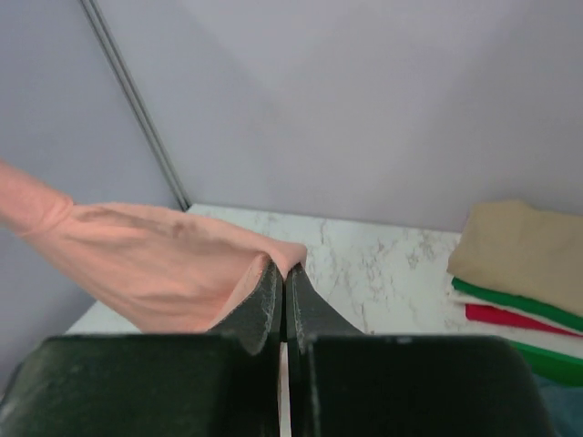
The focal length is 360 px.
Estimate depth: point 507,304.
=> 58.5 centimetres.
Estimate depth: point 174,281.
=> 18.6 centimetres.
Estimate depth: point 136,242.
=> 18.6 centimetres.
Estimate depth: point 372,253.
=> 83.8 centimetres.
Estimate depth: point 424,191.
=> 80.0 centimetres.
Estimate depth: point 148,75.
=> 93.5 centimetres.
